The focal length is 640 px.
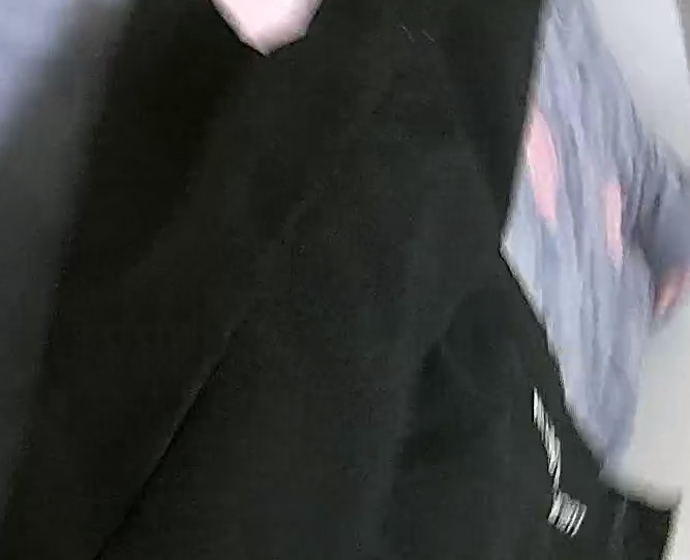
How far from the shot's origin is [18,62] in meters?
0.124

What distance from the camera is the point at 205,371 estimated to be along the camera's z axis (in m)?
0.084

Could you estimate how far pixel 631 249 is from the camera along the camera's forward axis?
103.1 centimetres

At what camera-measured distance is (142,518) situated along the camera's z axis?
73mm

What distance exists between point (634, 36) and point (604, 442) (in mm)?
643

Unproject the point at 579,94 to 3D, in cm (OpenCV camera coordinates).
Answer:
(32.1, -24.5, 78.6)

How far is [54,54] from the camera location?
0.437 feet

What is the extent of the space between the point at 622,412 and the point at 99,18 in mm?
953

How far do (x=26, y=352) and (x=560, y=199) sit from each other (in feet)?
2.010

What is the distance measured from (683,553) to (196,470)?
119.5cm

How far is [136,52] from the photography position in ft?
0.512

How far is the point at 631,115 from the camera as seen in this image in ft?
3.175

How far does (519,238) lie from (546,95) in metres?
0.224

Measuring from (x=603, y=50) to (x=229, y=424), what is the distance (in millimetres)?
965

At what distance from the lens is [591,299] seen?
2.551ft

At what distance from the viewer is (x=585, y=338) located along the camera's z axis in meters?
0.738

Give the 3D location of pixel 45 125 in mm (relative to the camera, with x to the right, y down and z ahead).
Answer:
(-65, -36, 129)

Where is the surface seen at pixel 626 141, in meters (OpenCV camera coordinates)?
(0.464, -0.226, 0.948)
